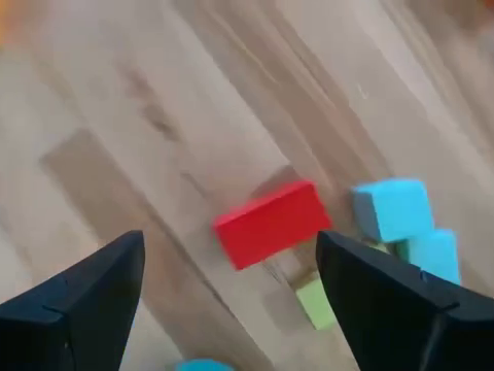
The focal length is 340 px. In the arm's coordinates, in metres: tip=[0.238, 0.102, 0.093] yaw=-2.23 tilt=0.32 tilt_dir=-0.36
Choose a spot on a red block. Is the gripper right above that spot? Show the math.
Red block: at (272, 224)
Spot straight below the gripper: (235, 213)
Gap right in the picture ≈ 0.019 m
Gap up in the picture ≈ -0.005 m
Picture right, in the arm's axes = (cos(yaw), sin(yaw)) = (cos(-2.23), sin(-2.23)) = (-0.612, -0.790)
Picture up, in the arm's axes = (-sin(yaw), cos(yaw)) = (0.790, -0.612)
Move = gap right × picture right + gap up × picture up = 0.019 × (-0.612, -0.790) + (-0.005) × (0.790, -0.612) = (-0.016, -0.012) m
Target = tip + move = (0.238, 0.102) + (-0.016, -0.012) = (0.222, 0.090) m
Distance to move = √((-0.016)² + (-0.012)²) = 0.02000 m
Lined up (within 0.02 m)? 0.02000 ≥ 0.02, so no
